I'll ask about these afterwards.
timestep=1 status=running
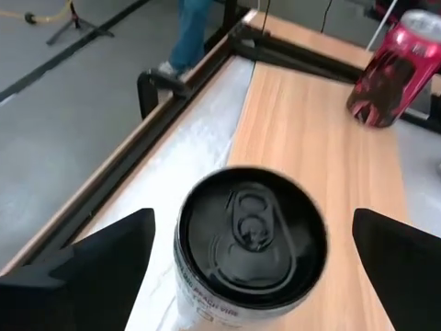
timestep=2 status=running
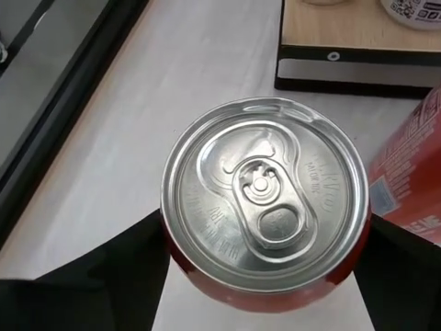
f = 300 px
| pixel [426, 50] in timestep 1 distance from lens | 11.2 inches |
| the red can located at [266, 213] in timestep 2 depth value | 3.1 inches |
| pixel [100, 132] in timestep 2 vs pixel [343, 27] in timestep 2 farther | Pixel [100, 132] in timestep 2 |
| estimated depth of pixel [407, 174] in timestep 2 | 4.9 inches |
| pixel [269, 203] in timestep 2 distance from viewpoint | 3.1 inches |
